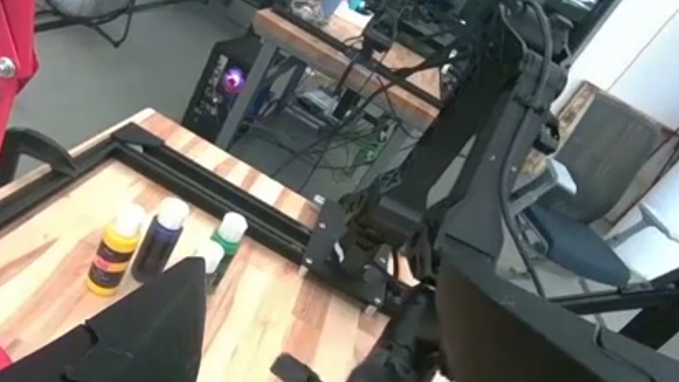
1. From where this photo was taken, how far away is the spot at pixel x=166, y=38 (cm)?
371.3 cm
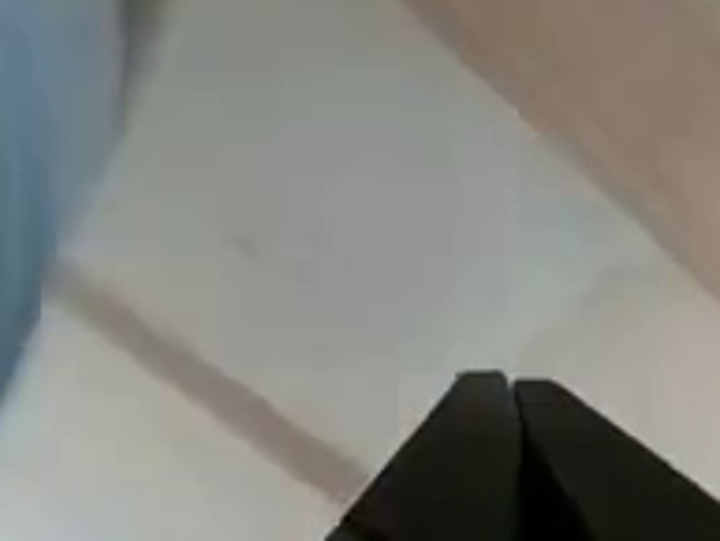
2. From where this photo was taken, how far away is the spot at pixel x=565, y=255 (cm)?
11.9 cm
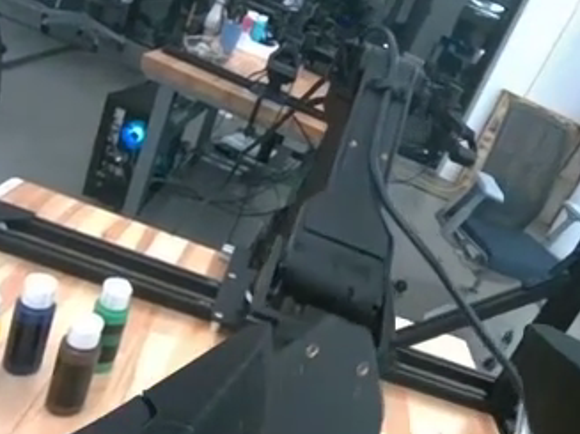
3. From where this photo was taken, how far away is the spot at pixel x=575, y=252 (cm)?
68.7 cm
